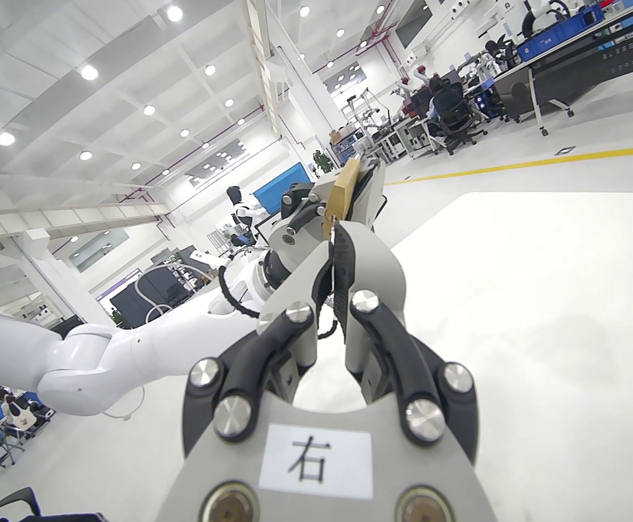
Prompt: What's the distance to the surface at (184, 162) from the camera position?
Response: Approx. 5.938 m

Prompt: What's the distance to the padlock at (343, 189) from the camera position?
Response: Approx. 0.145 m

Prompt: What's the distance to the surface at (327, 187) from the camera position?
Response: Approx. 0.182 m

